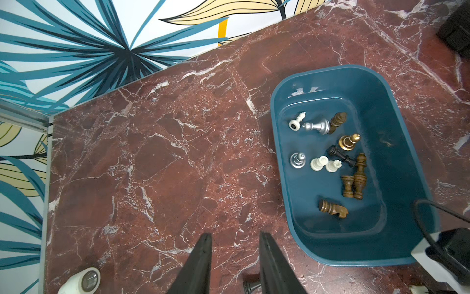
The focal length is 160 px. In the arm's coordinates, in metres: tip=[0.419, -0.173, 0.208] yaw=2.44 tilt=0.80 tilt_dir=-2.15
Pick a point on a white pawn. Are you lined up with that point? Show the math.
White pawn: pixel (319, 162)
Where the gripper would land, going straight down: (249, 216)
Offset right in the picture ~ 0.116 m
Offset up in the picture ~ 0.077 m
Picture right, in the arm's axes = (cos(yaw), sin(yaw)) = (cos(2.44), sin(2.44)) = (-0.764, 0.645)
Picture up, in the arm's axes = (-sin(yaw), cos(yaw)) = (-0.645, -0.764)
Move = offset right * picture right + offset up * picture up = 0.116 * (-0.764, 0.645) + 0.077 * (-0.645, -0.764) = (-0.138, 0.016) m
Goal = tip + move = (0.419, -0.173) + (-0.138, 0.016) = (0.281, -0.157) m
Length of the move = sqrt((-0.138)**2 + 0.016**2) = 0.139 m
Lined up (within 0.02 m)? 0.139 >= 0.02, so no
